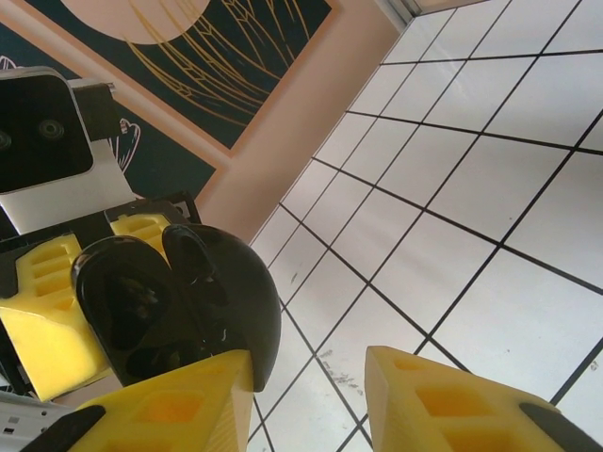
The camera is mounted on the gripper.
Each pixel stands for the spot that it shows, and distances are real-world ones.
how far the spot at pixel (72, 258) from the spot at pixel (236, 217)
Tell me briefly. About 60 cm apart.
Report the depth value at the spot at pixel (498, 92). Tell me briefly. 40 cm or so.
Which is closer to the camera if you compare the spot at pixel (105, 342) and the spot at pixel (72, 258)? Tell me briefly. It's the spot at pixel (105, 342).
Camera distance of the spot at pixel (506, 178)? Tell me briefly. Around 34 cm.
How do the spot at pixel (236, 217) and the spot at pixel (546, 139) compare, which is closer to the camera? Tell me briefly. The spot at pixel (546, 139) is nearer.
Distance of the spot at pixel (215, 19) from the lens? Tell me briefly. Around 59 cm.
